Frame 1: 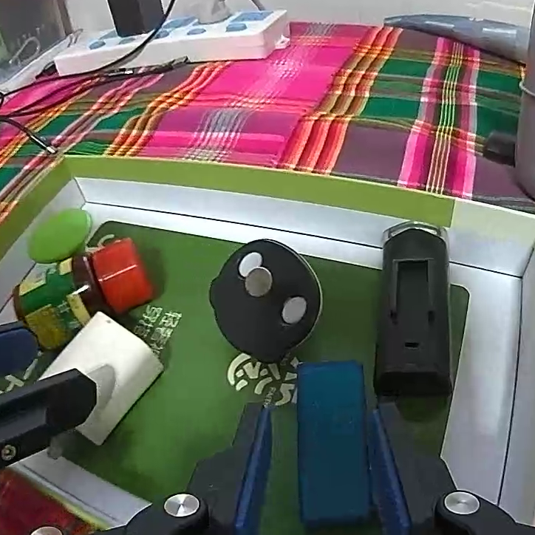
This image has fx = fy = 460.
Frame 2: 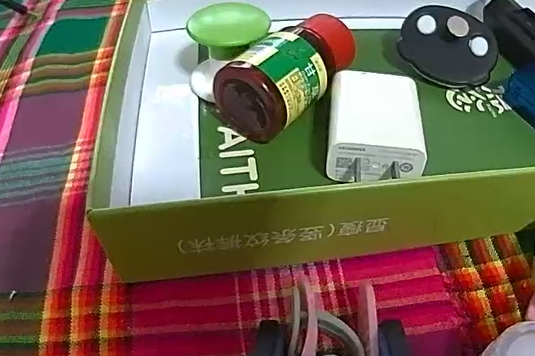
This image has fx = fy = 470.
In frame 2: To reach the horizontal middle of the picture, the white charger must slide left.
